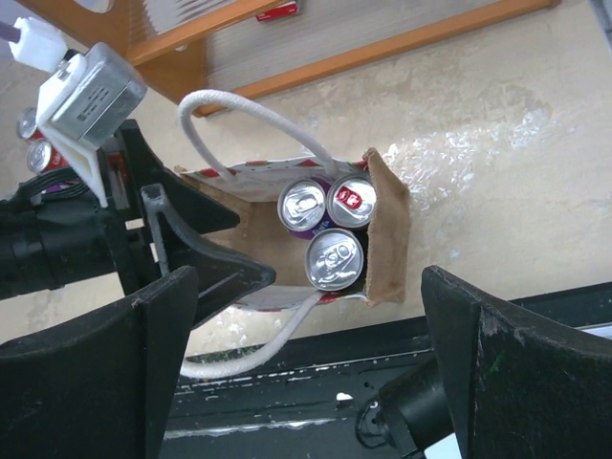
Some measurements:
Compute the distance from the fingertips to the canvas bag near column 247, row 186.
A) 59.9cm B) 114.2cm C) 31.4cm
C
Check whether the drink can near column 351, row 196 sits less than 50cm away from the jaw tips.
A) Yes B) No
A
How far laterally do the gripper fingers have to travel to be aligned with the purple can near column 302, row 212?
0.8cm left
Checking: how far is the purple can near column 302, row 212 from my camera right now?
A) 9.0cm B) 37.7cm C) 18.4cm D) 77.3cm
B
